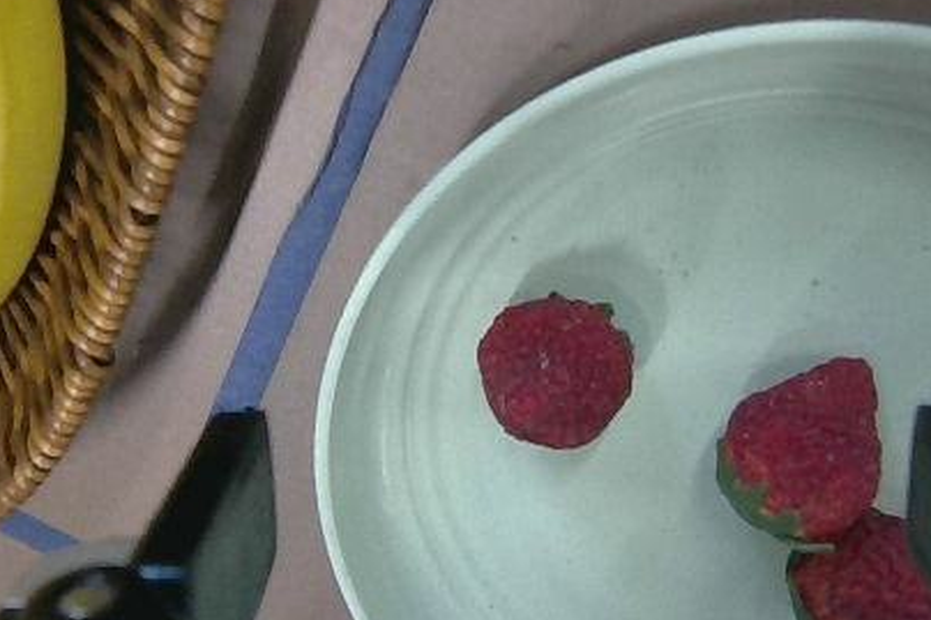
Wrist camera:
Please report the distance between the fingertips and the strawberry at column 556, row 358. about 1.8 in
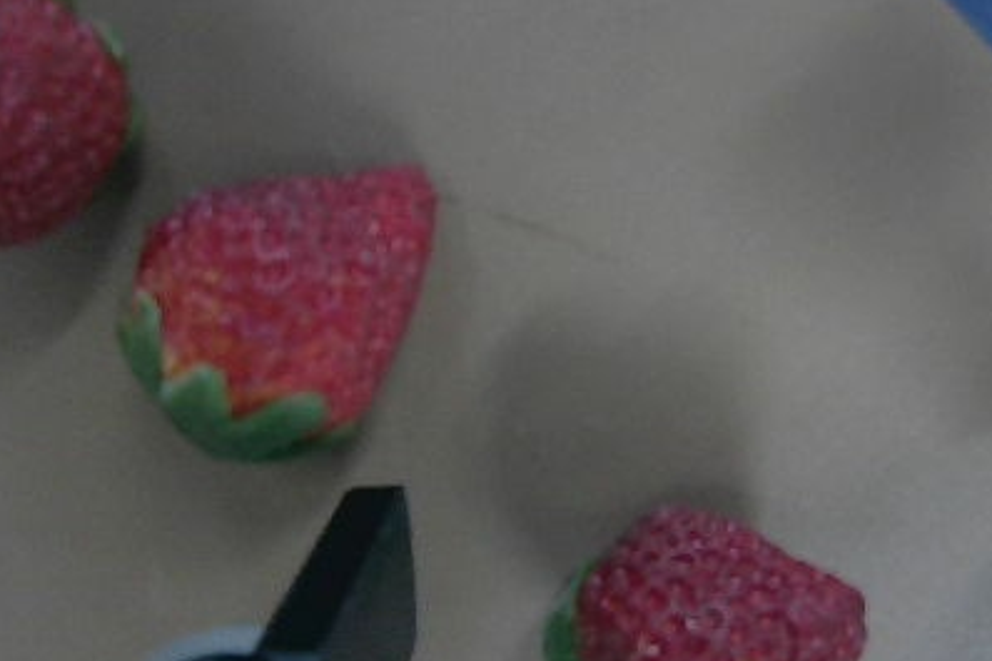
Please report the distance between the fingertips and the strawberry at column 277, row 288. about 2.9 in
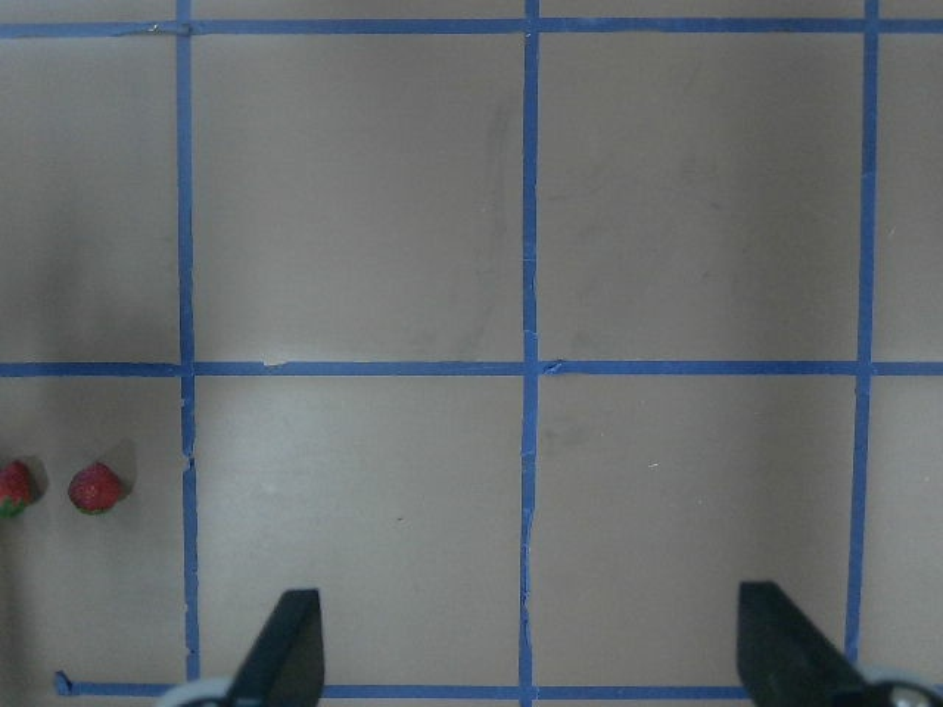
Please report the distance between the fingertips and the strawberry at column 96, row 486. about 16.1 in
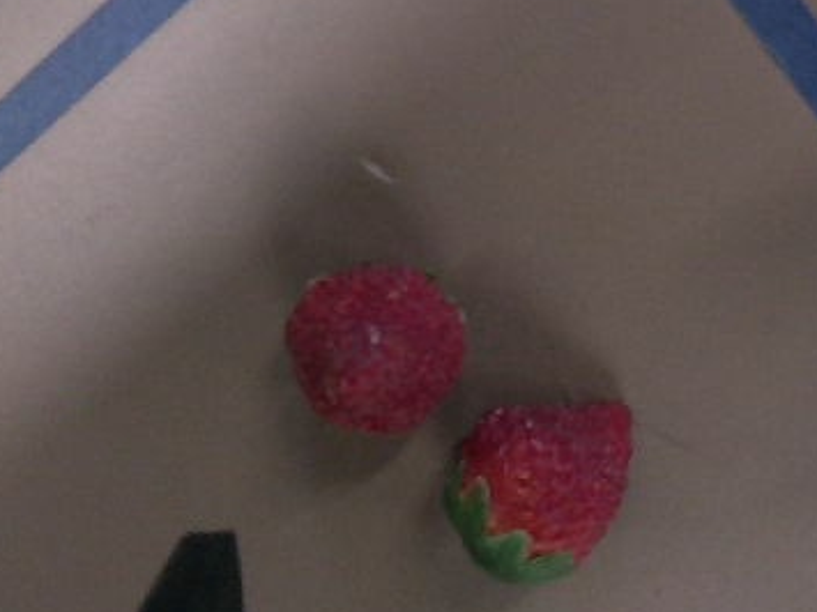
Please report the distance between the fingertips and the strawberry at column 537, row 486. about 1.0 in
